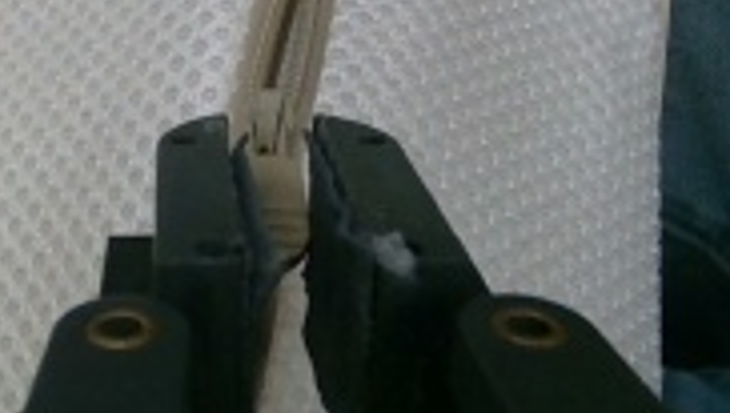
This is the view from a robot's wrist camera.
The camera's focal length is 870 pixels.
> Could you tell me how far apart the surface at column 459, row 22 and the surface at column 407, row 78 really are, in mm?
17
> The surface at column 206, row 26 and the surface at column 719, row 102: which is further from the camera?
surface at column 719, row 102
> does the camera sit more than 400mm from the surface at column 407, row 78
nope
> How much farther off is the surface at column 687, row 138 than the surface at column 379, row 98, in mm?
129
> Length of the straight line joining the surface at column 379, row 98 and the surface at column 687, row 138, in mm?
160
